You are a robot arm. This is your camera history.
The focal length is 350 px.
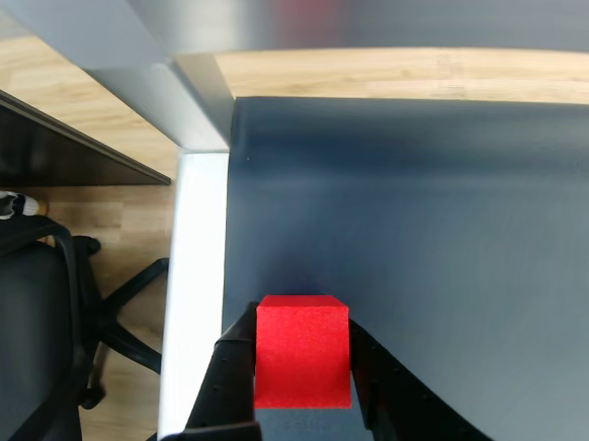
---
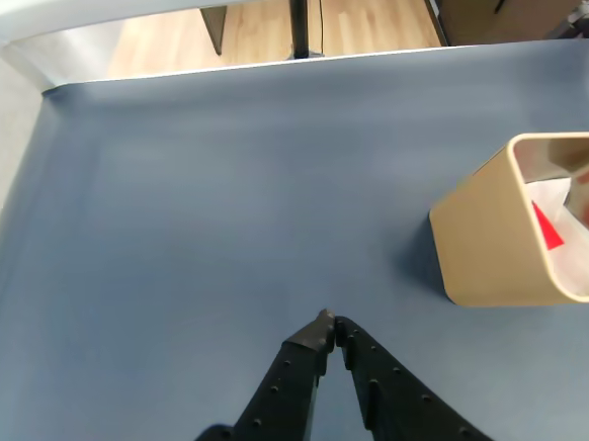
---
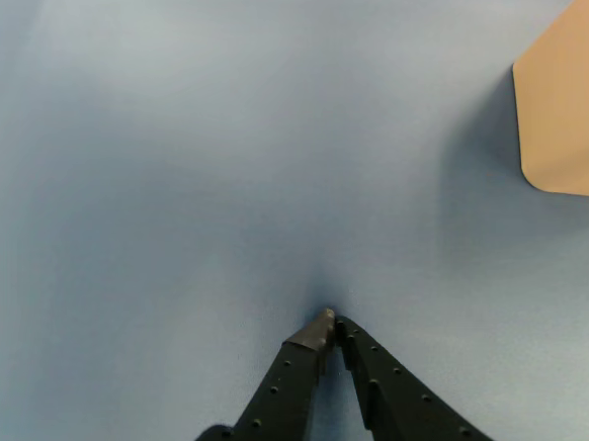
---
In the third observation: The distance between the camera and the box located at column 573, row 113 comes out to 11.5 centimeters.
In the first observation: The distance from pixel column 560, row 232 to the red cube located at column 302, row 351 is 15.9 centimeters.
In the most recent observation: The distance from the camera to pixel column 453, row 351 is 12.8 centimeters.
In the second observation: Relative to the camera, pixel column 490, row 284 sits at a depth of 20.7 centimeters.
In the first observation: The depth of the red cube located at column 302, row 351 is 11.8 centimeters.
